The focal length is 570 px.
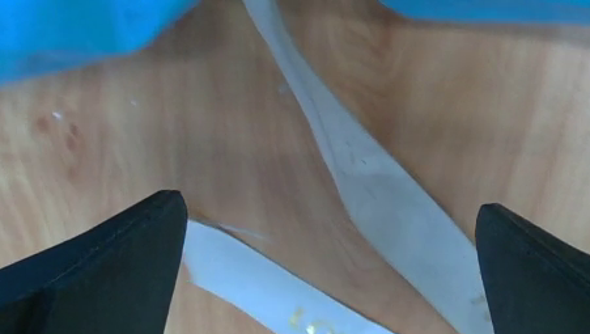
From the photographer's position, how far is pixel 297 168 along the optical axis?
180 millimetres

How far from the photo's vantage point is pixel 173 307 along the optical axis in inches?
8.48

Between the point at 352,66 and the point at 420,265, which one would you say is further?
the point at 420,265

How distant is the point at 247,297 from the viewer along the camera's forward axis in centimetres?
20.6

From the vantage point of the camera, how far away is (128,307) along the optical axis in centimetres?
11.7

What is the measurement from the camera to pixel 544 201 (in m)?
0.166

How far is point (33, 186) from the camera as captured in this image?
20.5 cm

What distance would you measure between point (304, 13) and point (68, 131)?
90 millimetres

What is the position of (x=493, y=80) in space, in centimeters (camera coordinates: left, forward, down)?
(-5.6, 15.4, -2.4)

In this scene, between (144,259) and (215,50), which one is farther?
(215,50)

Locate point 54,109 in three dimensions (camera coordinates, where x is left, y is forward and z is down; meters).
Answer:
(0.079, 0.189, -0.019)

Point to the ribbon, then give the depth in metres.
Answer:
(342, 146), 0.173 metres

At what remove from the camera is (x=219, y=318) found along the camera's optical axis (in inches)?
8.40

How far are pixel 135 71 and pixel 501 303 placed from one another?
4.89 inches

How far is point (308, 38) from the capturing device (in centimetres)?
16.0

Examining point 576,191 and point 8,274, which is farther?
point 576,191

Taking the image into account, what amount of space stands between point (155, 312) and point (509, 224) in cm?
8.3
